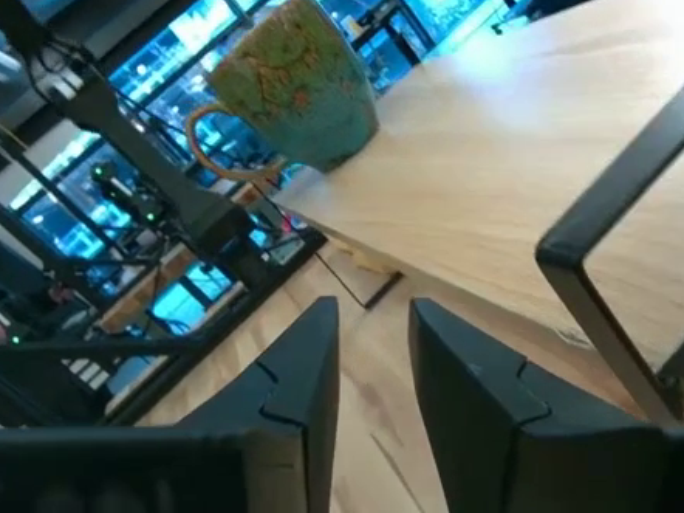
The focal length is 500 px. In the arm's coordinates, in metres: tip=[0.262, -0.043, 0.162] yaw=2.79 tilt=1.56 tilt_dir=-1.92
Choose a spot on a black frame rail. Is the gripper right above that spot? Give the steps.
Black frame rail: pixel (666, 389)
Going straight down, the gripper lands at: (470, 412)
Error right in the image: about 0.038 m
Error up in the image: about -0.018 m (measured in the arm's xy plane; from this camera angle, the point appears above the landing spot)
Image right, in the arm's axes = (cos(yaw), sin(yaw)) = (cos(2.79), sin(2.79)) = (-0.939, 0.344)
Image up, in the arm's axes = (-sin(yaw), cos(yaw)) = (-0.344, -0.939)
Move = error right * image right + error up * image up = 0.038 * (-0.939, 0.344) + (-0.018) * (-0.344, -0.939) = (-0.029, 0.030) m
Goal = tip + move = (0.262, -0.043) + (-0.029, 0.030) = (0.233, -0.013) m
Distance to move = sqrt((-0.029)^2 + 0.030^2) = 0.042 m
Lined up (within 0.02 m)? 0.042 >= 0.02, so no
